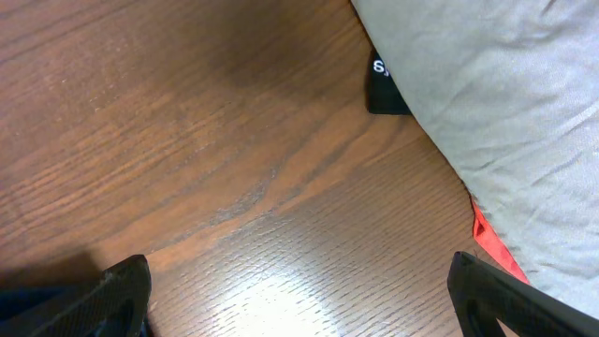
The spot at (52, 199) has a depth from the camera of 22.5 cm.
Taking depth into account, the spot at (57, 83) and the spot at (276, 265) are 21.2 cm apart.
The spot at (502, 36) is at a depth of 20.6 cm.
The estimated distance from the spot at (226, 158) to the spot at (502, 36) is 21.2 cm.
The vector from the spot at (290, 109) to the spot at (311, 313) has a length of 15.7 cm.
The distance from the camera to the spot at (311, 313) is 23.2 cm.
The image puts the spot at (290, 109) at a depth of 22.9 cm.
